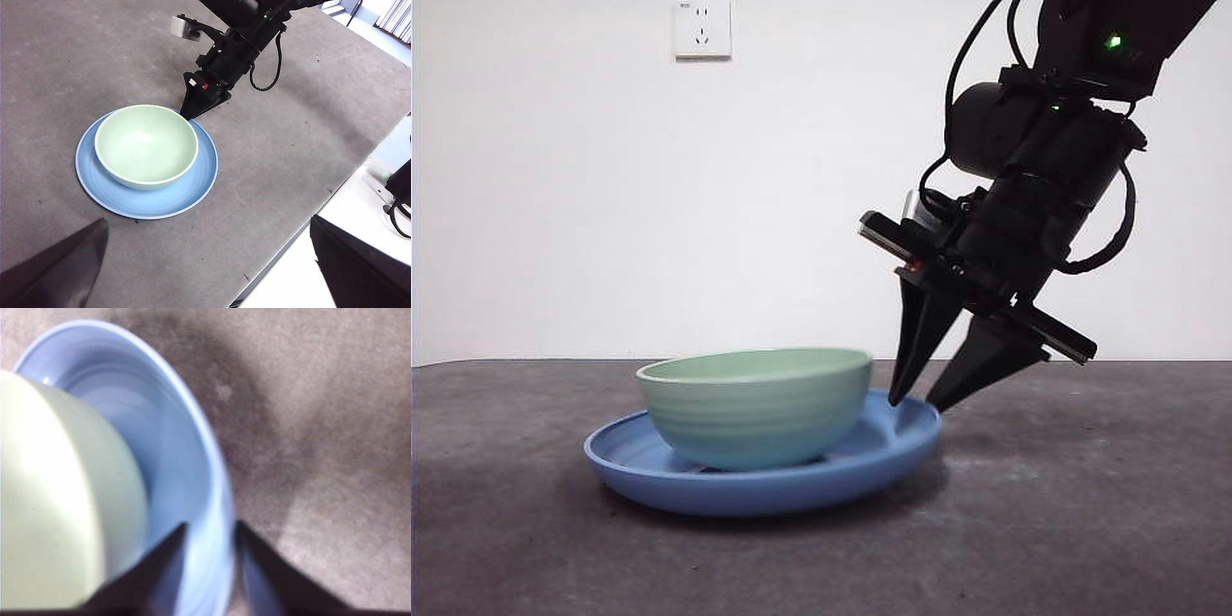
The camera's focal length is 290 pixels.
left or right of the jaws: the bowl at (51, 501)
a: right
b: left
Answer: b
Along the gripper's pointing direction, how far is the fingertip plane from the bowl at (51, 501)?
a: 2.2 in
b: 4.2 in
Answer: a
